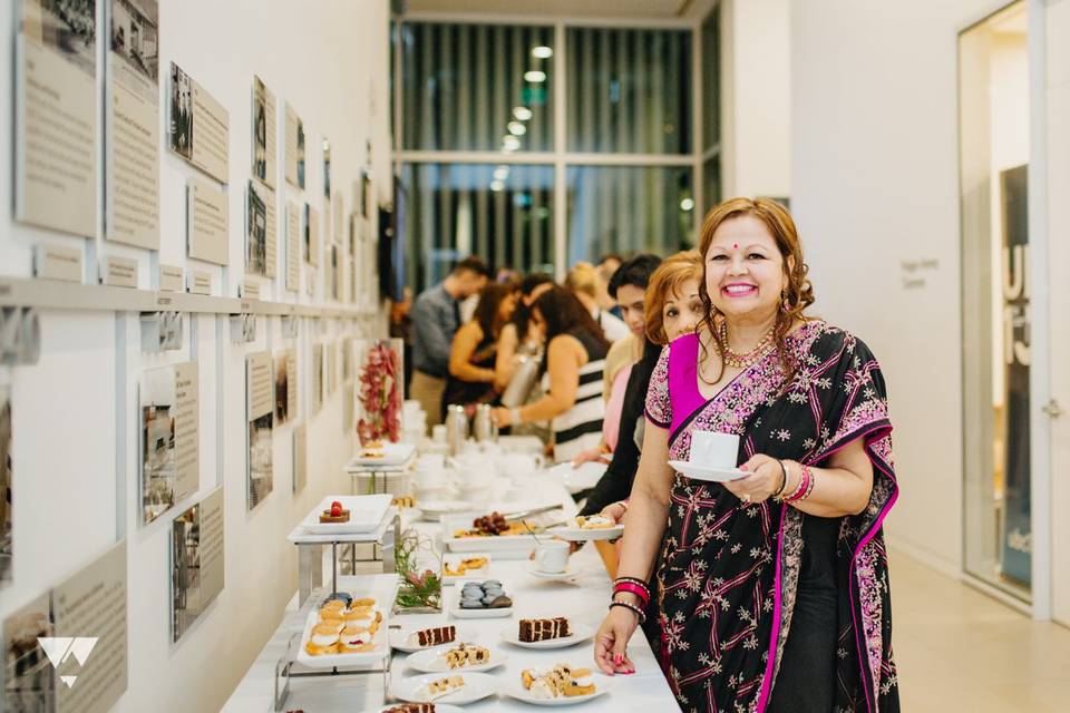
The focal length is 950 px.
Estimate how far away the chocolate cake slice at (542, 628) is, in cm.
186.4
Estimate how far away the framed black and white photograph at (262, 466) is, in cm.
238.5
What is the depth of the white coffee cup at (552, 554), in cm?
232.8
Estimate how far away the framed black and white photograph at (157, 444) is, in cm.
156.6
